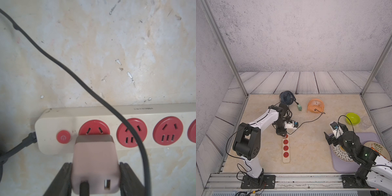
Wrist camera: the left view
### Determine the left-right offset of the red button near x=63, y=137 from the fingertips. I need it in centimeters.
3.2 cm left

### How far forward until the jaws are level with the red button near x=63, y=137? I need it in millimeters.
approx. 30 mm

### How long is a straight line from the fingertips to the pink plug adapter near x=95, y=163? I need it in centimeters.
approx. 1.4 cm

